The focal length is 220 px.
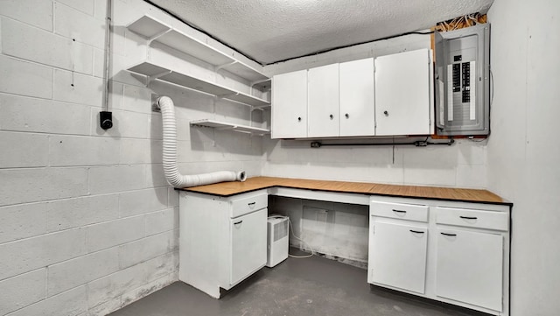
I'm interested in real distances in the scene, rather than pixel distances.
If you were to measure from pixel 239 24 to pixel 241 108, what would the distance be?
41.6 inches

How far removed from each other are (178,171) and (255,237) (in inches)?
39.9

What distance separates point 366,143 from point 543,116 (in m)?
1.58

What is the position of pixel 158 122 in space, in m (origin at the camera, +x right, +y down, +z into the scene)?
(-1.15, -0.33, 2.12)

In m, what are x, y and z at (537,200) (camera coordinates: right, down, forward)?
(1.43, 0.24, 1.24)

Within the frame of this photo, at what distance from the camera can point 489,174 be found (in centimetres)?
209

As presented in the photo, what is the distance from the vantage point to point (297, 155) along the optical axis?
127 inches

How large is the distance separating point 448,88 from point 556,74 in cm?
127

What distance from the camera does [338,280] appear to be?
2.31 m

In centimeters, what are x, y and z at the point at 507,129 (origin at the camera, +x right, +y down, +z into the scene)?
(173, -22, 170)

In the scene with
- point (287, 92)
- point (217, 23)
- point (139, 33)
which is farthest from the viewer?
point (287, 92)

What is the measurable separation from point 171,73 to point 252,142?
156 cm

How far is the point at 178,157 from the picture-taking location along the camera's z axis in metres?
2.31

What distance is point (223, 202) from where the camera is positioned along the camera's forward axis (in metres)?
1.95

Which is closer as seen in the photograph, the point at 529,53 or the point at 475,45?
the point at 529,53

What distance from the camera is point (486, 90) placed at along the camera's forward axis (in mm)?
2090

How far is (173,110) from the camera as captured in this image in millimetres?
2018

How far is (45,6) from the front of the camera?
146 cm

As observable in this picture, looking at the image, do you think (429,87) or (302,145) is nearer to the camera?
(429,87)

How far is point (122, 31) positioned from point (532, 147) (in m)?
3.02

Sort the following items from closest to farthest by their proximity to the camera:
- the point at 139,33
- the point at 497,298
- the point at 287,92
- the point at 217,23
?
the point at 497,298
the point at 139,33
the point at 217,23
the point at 287,92

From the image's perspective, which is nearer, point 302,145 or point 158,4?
point 158,4

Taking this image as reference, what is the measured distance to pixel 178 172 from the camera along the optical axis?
6.80 feet
